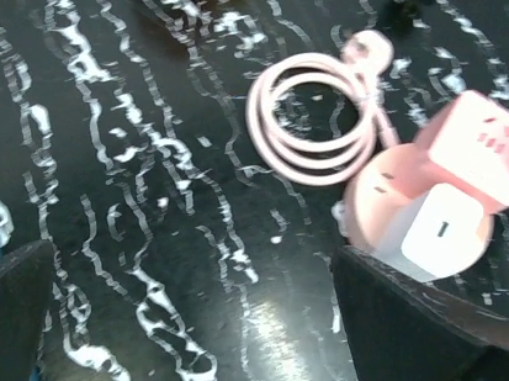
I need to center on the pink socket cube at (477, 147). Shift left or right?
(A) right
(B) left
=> (A)
